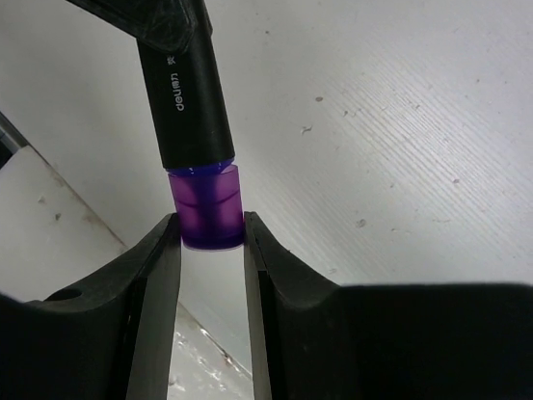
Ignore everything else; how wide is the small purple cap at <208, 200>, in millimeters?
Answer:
23 millimeters
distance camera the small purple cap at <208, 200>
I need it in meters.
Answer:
0.135 meters
